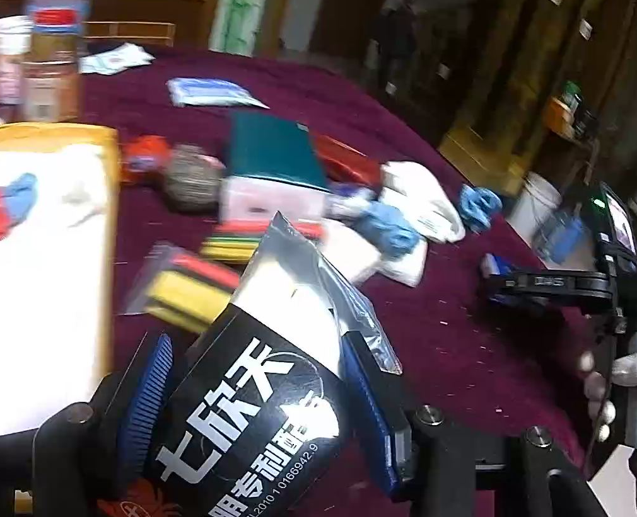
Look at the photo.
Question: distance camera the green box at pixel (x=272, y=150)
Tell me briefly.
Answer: It's roughly 34 cm from the lens.

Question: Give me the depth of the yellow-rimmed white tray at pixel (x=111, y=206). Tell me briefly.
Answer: Maybe 23 cm.

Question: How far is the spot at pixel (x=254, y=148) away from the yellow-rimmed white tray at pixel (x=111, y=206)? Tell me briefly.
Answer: approx 14 cm

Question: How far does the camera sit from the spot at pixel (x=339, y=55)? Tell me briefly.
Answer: It's 459 cm away.

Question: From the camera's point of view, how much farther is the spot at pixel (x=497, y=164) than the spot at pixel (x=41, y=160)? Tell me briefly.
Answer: That's about 186 cm.

